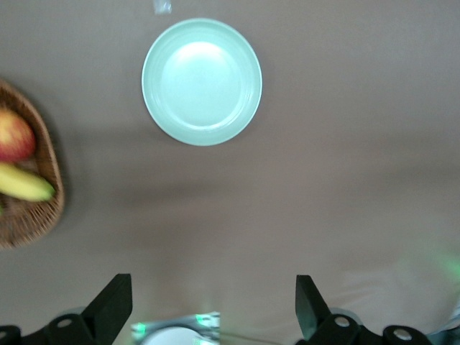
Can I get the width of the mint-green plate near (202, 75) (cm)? about 19.8 centimetres
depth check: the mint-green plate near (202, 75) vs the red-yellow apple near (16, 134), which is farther the mint-green plate
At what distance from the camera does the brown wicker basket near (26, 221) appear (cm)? about 47.1 centimetres
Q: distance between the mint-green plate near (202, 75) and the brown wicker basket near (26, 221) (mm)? about 390 millimetres
